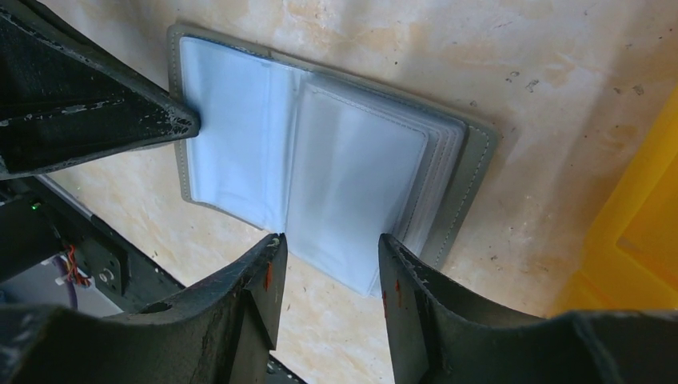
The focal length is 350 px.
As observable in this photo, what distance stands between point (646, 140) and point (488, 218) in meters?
0.057

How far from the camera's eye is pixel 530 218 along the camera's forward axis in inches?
5.29

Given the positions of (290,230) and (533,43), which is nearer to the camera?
(533,43)

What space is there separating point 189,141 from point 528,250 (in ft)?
0.578

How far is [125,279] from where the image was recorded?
0.335m

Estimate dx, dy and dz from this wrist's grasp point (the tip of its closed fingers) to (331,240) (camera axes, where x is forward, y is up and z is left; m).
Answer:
(0.019, -0.002, 0.000)

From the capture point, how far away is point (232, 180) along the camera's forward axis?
19.3 centimetres

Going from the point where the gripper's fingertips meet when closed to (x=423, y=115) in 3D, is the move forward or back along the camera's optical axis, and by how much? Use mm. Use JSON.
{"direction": "back", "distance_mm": 19}

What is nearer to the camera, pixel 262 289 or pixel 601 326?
pixel 601 326

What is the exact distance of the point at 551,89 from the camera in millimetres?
112

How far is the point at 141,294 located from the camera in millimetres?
335

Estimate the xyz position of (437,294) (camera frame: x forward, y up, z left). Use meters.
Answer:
(0.083, -0.024, -0.024)

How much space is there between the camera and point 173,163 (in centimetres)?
22.4

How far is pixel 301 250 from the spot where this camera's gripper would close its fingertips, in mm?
40

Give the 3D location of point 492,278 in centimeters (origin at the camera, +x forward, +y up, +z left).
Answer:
(15.5, -3.8, -6.9)

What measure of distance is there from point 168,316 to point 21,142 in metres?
0.137

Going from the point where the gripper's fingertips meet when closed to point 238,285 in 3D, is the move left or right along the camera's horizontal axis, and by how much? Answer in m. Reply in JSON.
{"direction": "left", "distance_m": 0.022}

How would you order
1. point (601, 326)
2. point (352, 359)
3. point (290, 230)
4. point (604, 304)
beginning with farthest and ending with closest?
point (352, 359), point (290, 230), point (604, 304), point (601, 326)

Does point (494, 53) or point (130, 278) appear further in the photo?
point (130, 278)

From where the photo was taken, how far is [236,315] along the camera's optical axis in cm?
8.1

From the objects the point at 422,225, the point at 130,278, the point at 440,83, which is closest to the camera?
the point at 440,83

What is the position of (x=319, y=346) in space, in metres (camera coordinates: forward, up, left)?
(0.244, -0.108, 0.014)

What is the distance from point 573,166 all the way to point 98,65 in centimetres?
19.2

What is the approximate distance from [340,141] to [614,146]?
0.094 meters

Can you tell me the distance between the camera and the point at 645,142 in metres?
0.103

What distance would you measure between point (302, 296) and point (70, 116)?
6.19 inches

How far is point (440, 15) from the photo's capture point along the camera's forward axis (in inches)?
4.61
